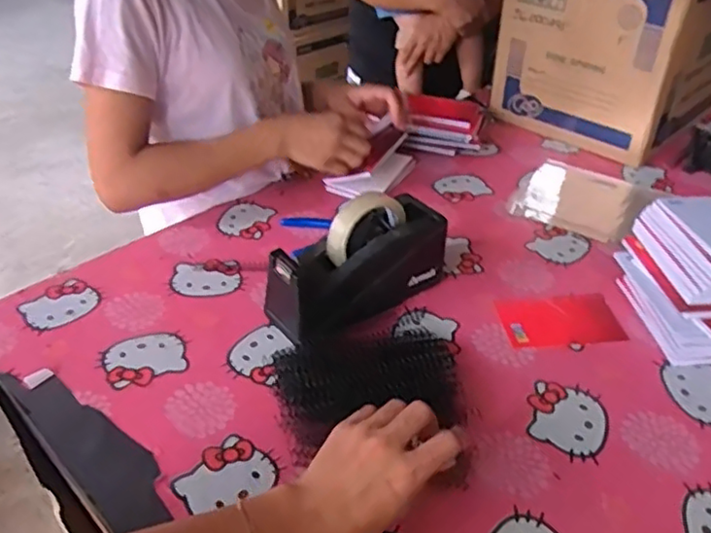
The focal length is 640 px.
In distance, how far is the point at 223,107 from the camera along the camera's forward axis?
33.33 inches

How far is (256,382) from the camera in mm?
643

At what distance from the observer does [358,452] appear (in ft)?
1.533

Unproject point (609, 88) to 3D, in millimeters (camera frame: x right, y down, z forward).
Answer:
(399, -279, 1010)

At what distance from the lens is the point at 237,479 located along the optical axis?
1.796 feet

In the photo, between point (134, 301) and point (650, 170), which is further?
point (650, 170)

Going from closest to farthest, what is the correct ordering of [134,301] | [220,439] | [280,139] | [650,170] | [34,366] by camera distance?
[220,439] < [34,366] < [134,301] < [280,139] < [650,170]

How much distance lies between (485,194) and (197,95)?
0.434m

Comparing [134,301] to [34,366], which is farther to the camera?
[134,301]

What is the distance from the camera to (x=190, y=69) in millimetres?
812

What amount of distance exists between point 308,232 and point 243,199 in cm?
12.3

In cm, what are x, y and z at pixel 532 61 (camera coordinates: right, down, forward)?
(29.8, -34.4, 108.1)

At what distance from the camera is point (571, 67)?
3.400 feet

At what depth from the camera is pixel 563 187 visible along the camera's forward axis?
1.096 metres

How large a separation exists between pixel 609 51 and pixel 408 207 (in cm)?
48.5

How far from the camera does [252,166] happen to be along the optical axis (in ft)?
2.859

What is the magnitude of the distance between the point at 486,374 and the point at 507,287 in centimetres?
15.8

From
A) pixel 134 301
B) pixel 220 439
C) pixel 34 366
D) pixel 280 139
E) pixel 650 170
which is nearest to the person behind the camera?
pixel 220 439

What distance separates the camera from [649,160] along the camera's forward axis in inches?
41.81

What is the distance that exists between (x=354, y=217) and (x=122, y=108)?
1.052ft

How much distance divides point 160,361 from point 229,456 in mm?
146

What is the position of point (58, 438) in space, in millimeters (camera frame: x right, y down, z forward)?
(-271, 157, 587)

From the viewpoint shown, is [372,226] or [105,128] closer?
[372,226]
